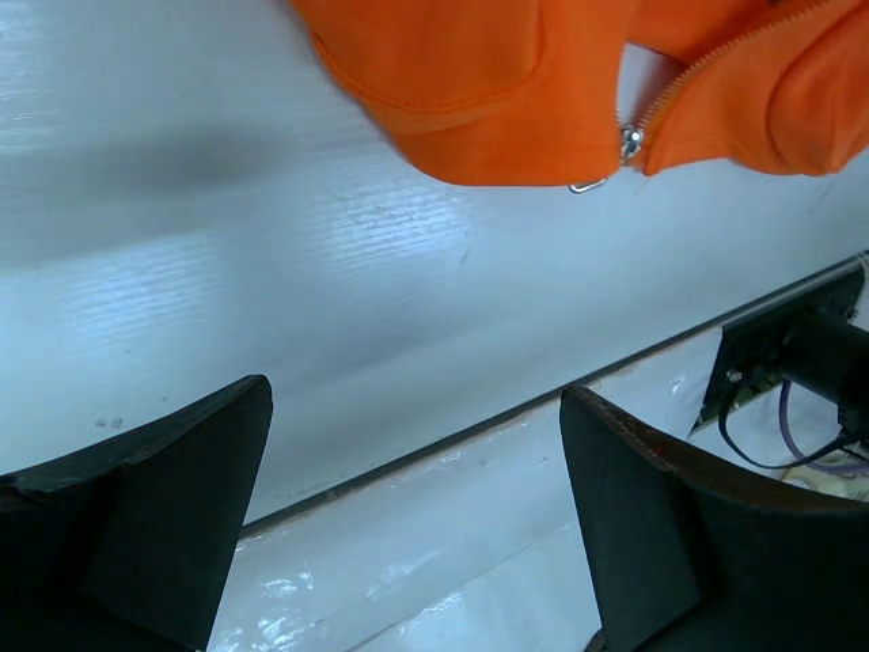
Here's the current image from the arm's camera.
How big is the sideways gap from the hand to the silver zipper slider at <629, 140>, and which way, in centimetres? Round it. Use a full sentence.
The off-center distance of the silver zipper slider at <629, 140> from the gripper centerline is 10 centimetres right.

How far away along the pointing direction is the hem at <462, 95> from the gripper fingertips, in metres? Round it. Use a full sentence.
Projected onto the approach axis, the distance from the fingertips to the hem at <462, 95> comes to 0.09 metres.

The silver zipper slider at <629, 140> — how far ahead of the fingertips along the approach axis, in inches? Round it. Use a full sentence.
Looking down the gripper's axis, the fingertips are behind the silver zipper slider at <629, 140> by 6 inches.

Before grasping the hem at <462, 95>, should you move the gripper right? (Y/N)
Y

